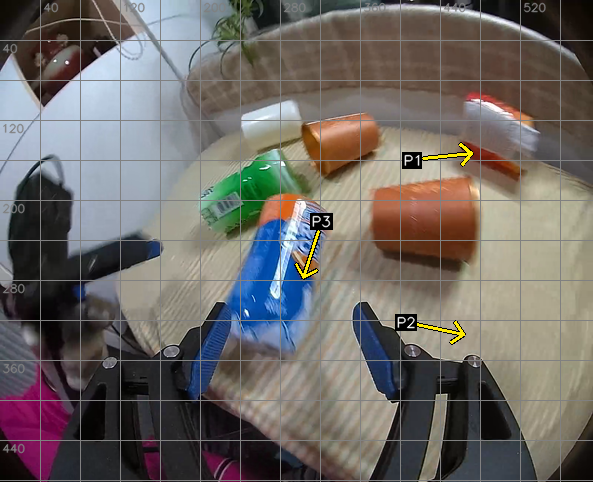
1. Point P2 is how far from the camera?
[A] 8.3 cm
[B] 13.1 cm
[B] 13.1 cm
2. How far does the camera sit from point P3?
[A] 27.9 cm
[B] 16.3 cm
[B] 16.3 cm
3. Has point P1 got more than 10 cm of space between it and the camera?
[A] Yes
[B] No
[A] Yes
